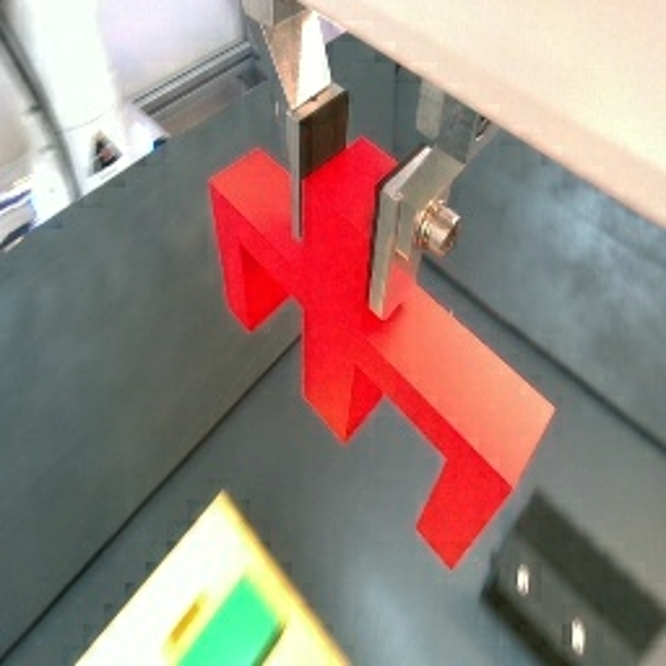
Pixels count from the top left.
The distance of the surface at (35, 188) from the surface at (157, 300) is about 22.3cm.
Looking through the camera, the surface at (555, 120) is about 6.4cm away.
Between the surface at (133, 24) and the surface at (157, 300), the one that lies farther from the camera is the surface at (133, 24).
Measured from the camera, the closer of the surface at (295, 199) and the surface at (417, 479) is the surface at (295, 199).
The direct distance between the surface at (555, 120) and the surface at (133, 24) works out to 87.3cm.
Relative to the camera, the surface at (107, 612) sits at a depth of 35.1cm.
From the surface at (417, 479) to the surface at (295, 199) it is 31.7cm.
